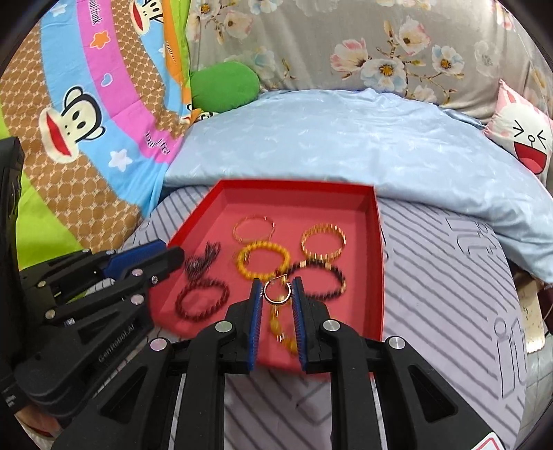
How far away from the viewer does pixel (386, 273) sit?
approximately 22.3 cm
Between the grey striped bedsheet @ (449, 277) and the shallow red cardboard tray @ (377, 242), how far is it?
approximately 11.8 cm
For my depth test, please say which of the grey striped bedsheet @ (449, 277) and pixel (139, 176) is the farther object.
pixel (139, 176)
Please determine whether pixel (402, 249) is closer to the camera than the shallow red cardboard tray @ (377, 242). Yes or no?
no
